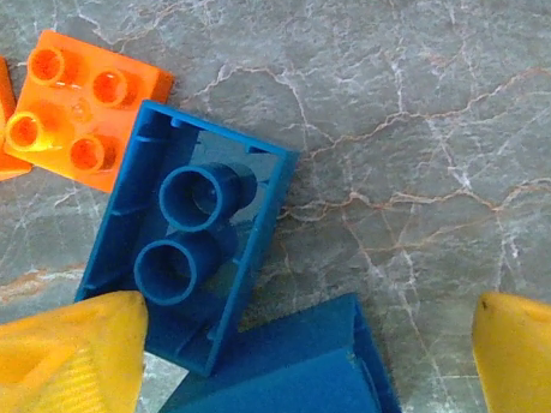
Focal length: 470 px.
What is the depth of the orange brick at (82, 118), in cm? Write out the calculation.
Physical size: about 3.1 cm
Edge pixels: (63, 175), (107, 50)
Size in pixels = sqrt((107 - 63)^2 + (175 - 50)^2) = 133 px
Depth = focal length * physical size / size in pixels = 470 * 3.1 / 133 = 11.0 cm
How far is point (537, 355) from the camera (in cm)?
7.0
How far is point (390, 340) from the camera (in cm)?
11.0
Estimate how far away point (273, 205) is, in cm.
9.6
